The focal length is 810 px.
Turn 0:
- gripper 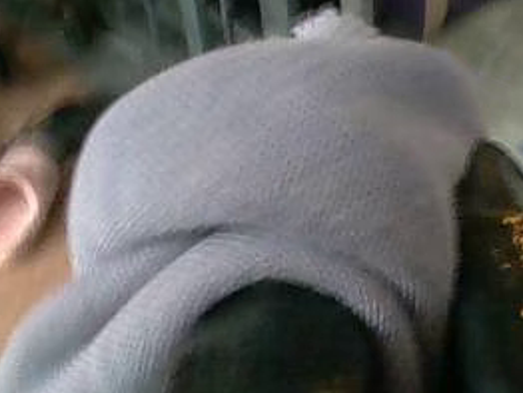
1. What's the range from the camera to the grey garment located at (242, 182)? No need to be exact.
The distance between the lens and the grey garment located at (242, 182) is 70 millimeters.
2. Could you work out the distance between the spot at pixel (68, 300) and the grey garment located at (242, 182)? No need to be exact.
distance from the spot at pixel (68, 300) to the grey garment located at (242, 182) is roughly 26 millimeters
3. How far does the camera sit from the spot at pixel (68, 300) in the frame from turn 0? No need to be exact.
The spot at pixel (68, 300) in the frame from turn 0 appears at a camera distance of 85 millimeters.
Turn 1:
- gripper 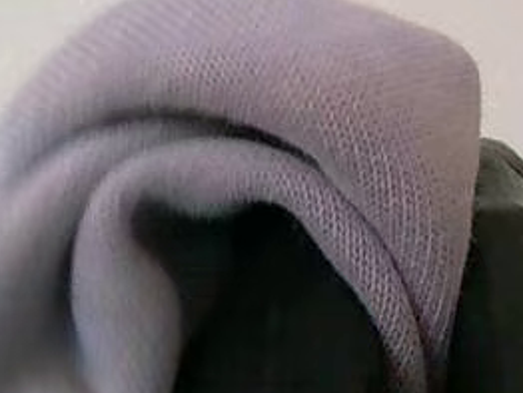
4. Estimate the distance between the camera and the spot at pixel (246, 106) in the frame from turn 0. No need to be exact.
The camera sees the spot at pixel (246, 106) in the frame from turn 0 at a depth of 75 millimeters.
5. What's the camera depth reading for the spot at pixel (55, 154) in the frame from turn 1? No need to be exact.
The distance from the camera to the spot at pixel (55, 154) in the frame from turn 1 comes out to 70 millimeters.
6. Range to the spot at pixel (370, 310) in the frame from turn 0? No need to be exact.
Seen from the camera, the spot at pixel (370, 310) in the frame from turn 0 lies at a depth of 64 millimeters.
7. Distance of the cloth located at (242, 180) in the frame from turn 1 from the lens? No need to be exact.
The camera is separated from the cloth located at (242, 180) in the frame from turn 1 by 64 millimeters.
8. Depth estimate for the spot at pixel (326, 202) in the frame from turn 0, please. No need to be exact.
Along the camera's viewing axis, the spot at pixel (326, 202) in the frame from turn 0 is 68 millimeters out.
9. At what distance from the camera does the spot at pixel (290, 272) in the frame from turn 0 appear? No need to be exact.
From the lens, the spot at pixel (290, 272) in the frame from turn 0 is about 66 millimeters away.
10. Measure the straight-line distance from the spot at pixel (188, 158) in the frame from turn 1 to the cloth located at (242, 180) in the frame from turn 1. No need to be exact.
As the crow flies, the spot at pixel (188, 158) in the frame from turn 1 to the cloth located at (242, 180) in the frame from turn 1 is 5 millimeters.
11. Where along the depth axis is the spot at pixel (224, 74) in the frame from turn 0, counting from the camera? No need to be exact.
The picture puts the spot at pixel (224, 74) in the frame from turn 0 at a depth of 82 millimeters.
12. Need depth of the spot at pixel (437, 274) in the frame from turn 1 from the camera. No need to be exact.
The range from the camera to the spot at pixel (437, 274) in the frame from turn 1 is 63 millimeters.
